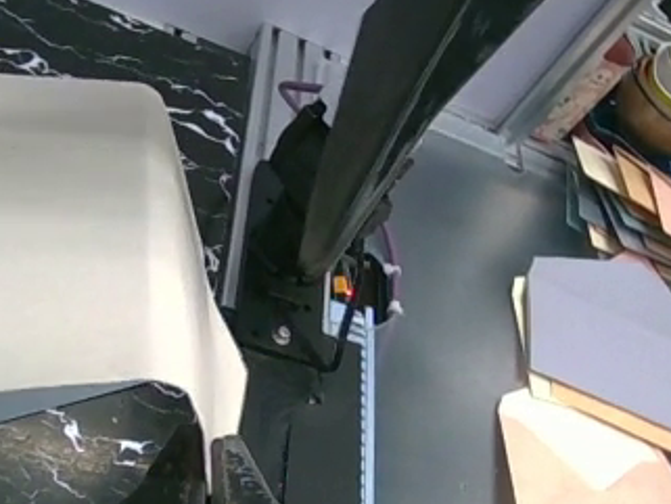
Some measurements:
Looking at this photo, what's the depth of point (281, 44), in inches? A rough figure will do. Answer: ~34 inches
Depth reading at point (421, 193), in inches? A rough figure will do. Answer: ~32 inches
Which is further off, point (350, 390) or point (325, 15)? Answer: point (325, 15)
